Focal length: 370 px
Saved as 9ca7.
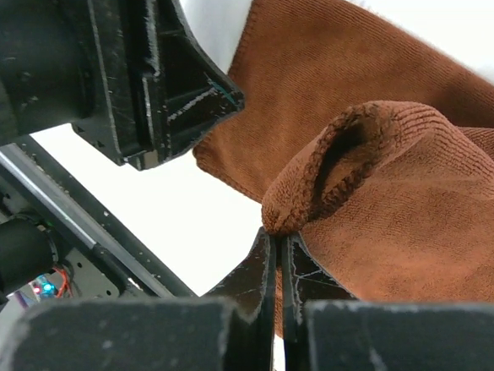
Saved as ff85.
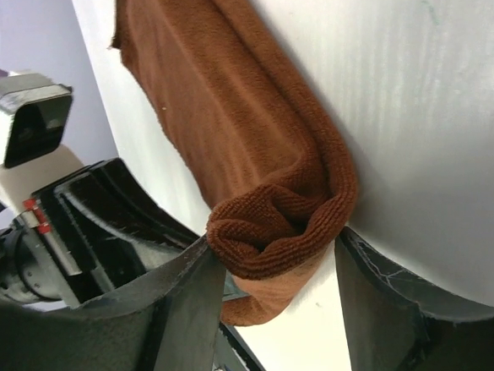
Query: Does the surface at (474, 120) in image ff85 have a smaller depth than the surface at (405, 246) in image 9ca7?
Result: yes
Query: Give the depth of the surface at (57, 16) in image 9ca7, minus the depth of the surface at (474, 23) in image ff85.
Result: 6.5 cm
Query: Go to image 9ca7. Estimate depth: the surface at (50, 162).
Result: 36.5 cm
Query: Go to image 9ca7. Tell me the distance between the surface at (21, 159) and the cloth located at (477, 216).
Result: 39.9 cm
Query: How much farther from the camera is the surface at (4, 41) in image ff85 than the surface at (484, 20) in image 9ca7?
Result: 40.9 cm
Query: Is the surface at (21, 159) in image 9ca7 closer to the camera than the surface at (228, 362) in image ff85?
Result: yes
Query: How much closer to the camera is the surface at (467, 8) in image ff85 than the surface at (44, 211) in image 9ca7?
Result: 29.9 cm
